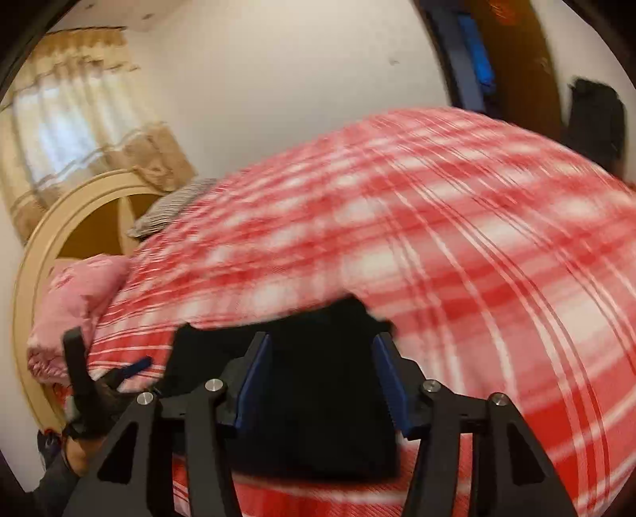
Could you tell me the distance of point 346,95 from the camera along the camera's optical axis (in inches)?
64.28

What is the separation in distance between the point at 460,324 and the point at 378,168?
441 mm

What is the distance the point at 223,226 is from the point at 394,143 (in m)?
0.56

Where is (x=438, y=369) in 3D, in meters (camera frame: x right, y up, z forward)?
(0.093, -0.074, 0.163)

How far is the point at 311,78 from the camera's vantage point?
5.053ft

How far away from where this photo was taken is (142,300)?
1.654 feet

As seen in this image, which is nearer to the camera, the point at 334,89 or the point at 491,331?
the point at 491,331

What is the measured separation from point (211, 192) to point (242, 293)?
3.401 ft

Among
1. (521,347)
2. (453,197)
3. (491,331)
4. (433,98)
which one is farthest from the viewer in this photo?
(433,98)

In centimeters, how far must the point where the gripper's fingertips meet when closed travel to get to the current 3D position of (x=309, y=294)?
16.7

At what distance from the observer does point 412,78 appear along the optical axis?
148.0cm

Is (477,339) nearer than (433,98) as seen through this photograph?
Yes

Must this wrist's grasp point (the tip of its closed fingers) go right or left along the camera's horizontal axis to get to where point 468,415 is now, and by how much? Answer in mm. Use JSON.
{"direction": "right", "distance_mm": 48}

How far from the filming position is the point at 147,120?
3.813 feet

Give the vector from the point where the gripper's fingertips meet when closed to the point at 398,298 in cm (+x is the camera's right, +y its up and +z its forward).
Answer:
(7.7, 1.2, 10.0)

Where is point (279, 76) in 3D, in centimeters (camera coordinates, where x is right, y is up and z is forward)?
(-32.3, 163.8, 151.8)

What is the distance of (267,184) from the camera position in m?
0.79

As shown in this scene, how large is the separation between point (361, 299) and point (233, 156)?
213.6cm

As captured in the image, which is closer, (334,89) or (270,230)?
(270,230)

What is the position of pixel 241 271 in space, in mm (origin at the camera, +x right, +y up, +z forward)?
(-134, 4, 410)

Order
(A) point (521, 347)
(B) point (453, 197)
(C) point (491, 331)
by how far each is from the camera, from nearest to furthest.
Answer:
(A) point (521, 347) < (C) point (491, 331) < (B) point (453, 197)

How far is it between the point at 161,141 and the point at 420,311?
192.1 cm

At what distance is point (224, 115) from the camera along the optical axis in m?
1.69

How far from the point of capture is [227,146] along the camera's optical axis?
1.85m

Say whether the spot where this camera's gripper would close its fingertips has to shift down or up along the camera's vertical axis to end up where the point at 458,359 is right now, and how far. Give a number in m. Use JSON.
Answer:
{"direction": "down", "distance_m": 0.030}

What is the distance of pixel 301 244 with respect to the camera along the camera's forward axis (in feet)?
1.31

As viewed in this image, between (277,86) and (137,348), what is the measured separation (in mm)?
2090
